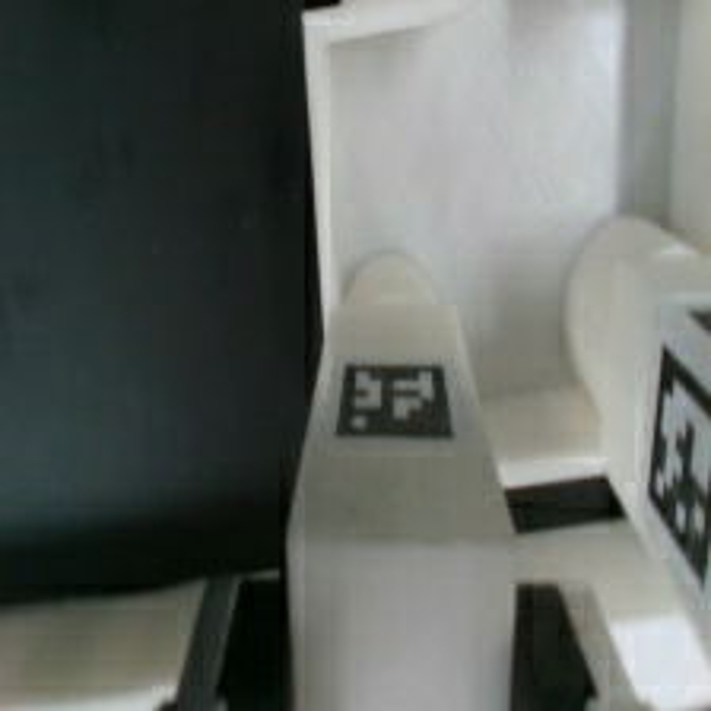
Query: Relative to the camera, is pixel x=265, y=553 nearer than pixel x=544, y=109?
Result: No
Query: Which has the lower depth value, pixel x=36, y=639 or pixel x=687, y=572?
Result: Pixel x=687, y=572
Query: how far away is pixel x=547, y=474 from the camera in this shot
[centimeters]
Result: 12.9 centimetres
